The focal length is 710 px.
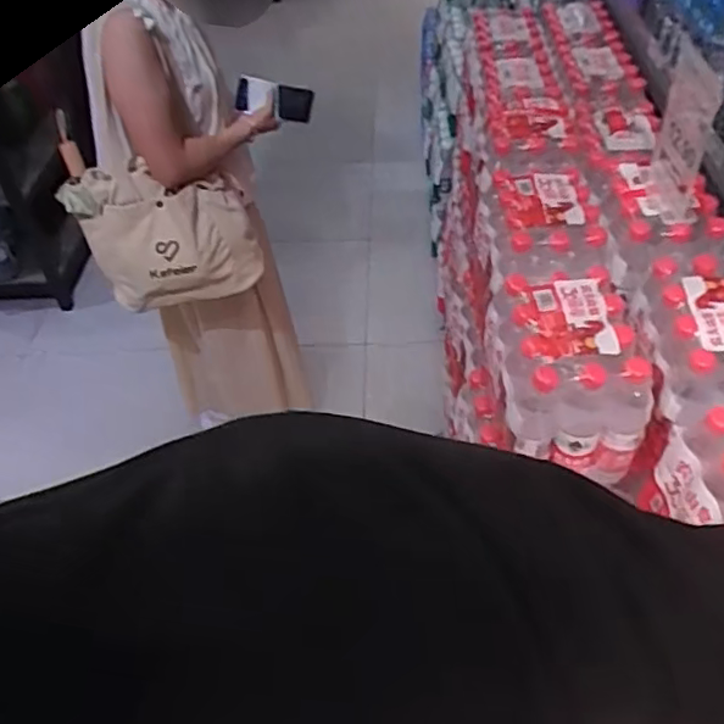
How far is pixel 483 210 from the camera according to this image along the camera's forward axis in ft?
3.905

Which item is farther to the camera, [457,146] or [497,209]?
[457,146]

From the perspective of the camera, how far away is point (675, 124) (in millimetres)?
1056

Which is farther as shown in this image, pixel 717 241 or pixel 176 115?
pixel 176 115

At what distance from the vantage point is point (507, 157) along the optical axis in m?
1.208

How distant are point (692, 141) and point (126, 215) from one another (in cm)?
91.9

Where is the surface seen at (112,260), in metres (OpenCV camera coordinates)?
(-0.454, -0.186, 1.293)

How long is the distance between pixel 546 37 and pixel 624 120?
0.342 metres

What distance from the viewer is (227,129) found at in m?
1.329

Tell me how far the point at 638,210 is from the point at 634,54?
0.588 metres

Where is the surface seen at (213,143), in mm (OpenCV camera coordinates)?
(-272, -402, 1305)

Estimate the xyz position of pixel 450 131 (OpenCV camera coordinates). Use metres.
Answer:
(0.238, -0.621, 1.909)

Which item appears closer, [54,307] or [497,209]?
[497,209]

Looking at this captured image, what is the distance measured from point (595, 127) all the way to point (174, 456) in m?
1.263

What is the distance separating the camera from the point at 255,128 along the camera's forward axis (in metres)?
1.323

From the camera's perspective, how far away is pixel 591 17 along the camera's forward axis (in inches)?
63.73

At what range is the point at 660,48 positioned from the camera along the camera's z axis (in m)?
1.437

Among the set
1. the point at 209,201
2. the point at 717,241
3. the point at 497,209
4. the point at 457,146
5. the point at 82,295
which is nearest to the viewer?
the point at 717,241

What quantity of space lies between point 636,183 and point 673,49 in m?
0.442

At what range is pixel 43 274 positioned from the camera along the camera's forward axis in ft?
7.161

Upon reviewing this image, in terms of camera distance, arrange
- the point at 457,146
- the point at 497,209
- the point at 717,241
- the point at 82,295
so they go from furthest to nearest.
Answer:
1. the point at 82,295
2. the point at 457,146
3. the point at 497,209
4. the point at 717,241

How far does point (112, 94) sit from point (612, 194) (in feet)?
2.752

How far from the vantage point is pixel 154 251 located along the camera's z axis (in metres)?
1.277
